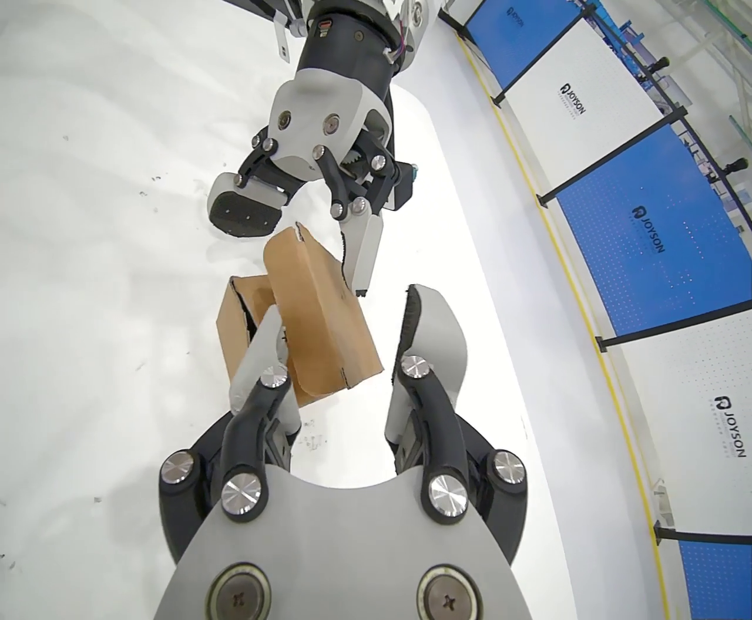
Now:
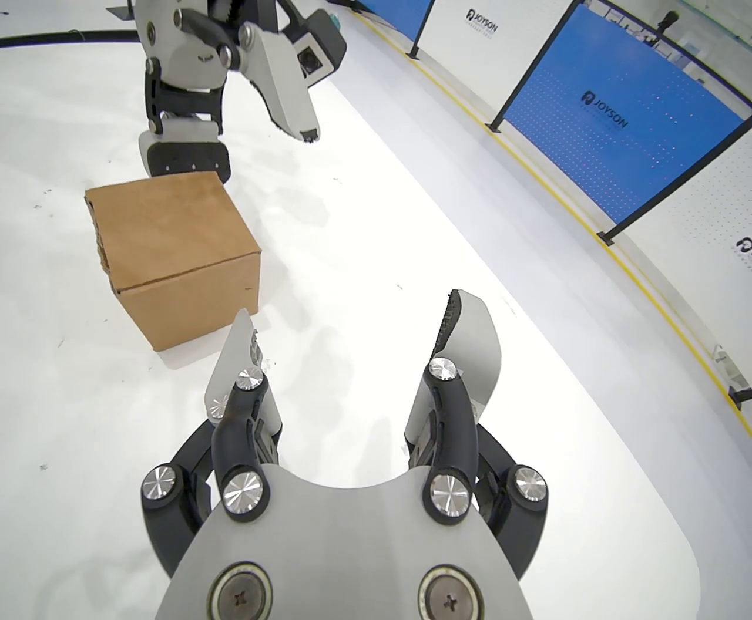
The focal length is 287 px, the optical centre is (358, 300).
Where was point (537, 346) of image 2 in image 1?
[535, 478]
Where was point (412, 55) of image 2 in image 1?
[496, 101]
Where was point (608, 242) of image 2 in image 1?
[603, 348]
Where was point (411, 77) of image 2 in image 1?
[486, 120]
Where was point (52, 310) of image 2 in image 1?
[136, 327]
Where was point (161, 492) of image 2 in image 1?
on the gripper
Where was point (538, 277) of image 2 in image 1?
[529, 357]
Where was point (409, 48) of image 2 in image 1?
[495, 93]
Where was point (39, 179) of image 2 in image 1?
[150, 160]
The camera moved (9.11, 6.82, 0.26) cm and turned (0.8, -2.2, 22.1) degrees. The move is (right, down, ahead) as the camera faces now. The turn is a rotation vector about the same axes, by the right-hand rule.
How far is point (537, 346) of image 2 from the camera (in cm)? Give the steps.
In image 1: (535, 478)
Lens distortion: too large to triangulate
Depth ~ 32.3 cm
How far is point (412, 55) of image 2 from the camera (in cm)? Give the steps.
In image 1: (496, 101)
Lens distortion: too large to triangulate
Depth ~ 270.5 cm
